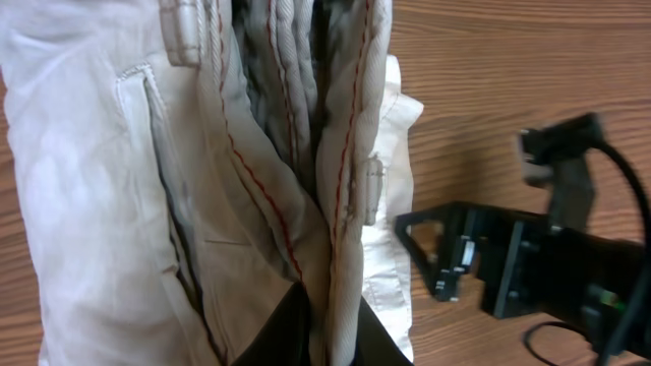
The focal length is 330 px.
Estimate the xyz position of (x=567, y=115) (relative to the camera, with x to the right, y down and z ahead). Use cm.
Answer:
(26.0, -7.4, 35.3)

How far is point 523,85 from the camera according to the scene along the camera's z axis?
0.34m

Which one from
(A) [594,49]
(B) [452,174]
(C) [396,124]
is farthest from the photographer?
(A) [594,49]

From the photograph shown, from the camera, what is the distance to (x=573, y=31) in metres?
0.35

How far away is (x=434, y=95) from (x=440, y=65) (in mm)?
29

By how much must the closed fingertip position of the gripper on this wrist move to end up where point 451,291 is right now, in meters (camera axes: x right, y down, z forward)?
(0.082, 0.036, 0.118)

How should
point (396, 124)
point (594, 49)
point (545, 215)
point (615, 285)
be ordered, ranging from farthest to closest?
point (594, 49) > point (396, 124) > point (545, 215) > point (615, 285)

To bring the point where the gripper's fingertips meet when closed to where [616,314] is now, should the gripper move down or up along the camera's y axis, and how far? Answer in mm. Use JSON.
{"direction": "down", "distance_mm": 34}

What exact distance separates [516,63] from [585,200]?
0.584 ft

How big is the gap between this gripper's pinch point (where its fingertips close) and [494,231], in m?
0.15

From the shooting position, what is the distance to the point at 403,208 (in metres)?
0.31

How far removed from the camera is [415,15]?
0.31 metres

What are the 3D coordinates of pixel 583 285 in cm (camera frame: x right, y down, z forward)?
(14.3, 5.7, 18.2)

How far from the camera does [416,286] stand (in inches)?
12.69

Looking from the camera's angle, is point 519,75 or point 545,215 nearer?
point 545,215

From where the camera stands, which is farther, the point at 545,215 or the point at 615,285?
the point at 545,215

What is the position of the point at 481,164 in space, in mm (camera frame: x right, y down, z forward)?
(156, -20, 331)

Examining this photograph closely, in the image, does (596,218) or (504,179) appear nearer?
(504,179)

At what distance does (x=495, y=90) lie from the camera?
330 millimetres

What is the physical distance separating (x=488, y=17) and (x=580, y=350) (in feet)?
1.25

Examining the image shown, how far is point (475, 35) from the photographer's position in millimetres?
321

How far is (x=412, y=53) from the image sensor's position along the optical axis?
30.7 centimetres

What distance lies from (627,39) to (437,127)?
25.7 centimetres

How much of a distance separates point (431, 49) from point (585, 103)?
7.61 inches

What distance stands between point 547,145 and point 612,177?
0.24 metres

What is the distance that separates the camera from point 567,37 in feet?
1.14

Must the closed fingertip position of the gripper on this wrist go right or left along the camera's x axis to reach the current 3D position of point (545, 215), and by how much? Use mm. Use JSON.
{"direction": "right", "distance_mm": 139}
